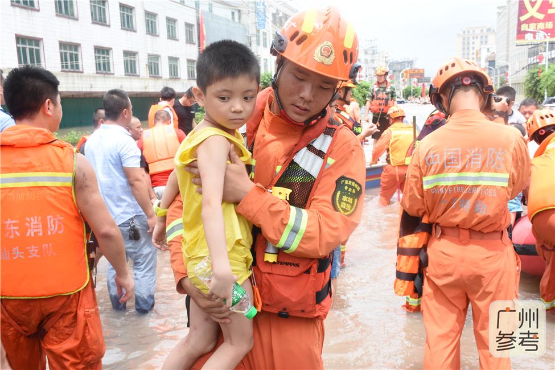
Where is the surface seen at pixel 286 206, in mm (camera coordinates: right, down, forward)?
(36, 92, 1950)

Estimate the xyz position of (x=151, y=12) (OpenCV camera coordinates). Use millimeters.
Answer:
(-8125, -11108, 29766)

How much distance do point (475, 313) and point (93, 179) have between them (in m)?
2.74

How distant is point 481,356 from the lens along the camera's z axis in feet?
10.2

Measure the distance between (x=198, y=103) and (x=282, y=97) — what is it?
416 mm

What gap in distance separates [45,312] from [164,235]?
952 millimetres

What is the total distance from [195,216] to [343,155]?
0.72m

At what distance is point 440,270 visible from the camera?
127 inches

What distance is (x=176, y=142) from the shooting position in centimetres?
580

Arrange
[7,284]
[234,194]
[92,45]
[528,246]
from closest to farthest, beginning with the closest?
[234,194] < [7,284] < [528,246] < [92,45]

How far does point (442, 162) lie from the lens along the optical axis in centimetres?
321

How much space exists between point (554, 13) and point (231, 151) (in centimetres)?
7927

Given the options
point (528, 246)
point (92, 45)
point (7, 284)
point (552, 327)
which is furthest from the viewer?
point (92, 45)

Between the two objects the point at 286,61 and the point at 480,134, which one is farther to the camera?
the point at 480,134

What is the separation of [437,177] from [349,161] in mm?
1367

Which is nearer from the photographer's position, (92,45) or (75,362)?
(75,362)

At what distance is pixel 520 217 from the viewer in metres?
6.05

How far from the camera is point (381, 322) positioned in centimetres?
508

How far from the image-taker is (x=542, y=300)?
502 cm

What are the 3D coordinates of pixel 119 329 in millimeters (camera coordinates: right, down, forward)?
(-1728, 1582, 5074)

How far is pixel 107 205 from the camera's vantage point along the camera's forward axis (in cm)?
521

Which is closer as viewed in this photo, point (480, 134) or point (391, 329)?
point (480, 134)

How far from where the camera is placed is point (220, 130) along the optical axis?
6.56ft
